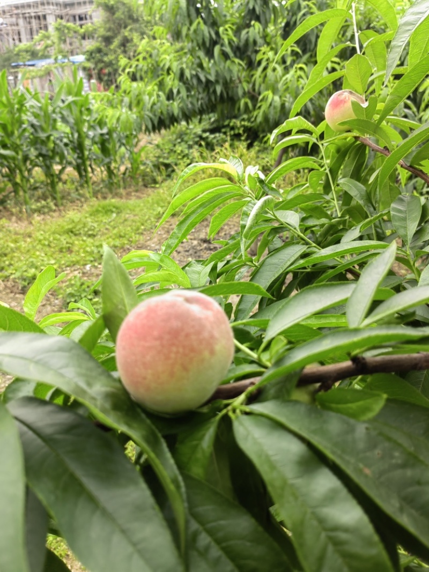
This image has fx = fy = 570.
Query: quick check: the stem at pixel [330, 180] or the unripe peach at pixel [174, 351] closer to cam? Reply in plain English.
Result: It looks like the unripe peach is nearer.
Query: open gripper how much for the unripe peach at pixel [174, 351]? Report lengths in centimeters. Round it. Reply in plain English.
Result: Probably around 6 centimeters.
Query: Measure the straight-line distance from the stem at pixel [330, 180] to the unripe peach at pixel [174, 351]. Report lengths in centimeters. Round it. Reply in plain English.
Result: That's roughly 34 centimeters.
